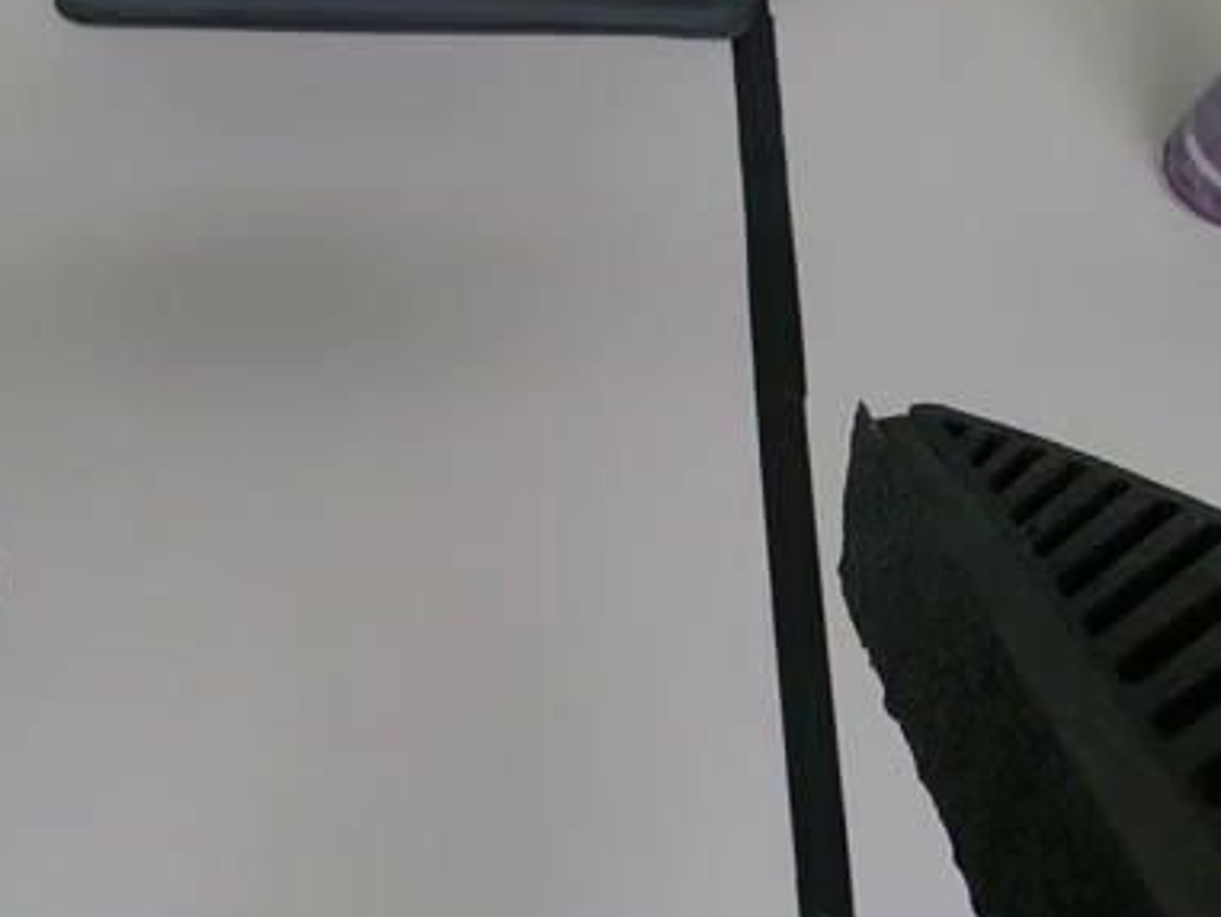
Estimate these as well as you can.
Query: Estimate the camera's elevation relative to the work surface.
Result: approx. 43.3cm
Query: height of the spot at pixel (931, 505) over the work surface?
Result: approx. 34.0cm
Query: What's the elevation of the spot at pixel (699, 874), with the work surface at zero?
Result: approx. 0.0cm
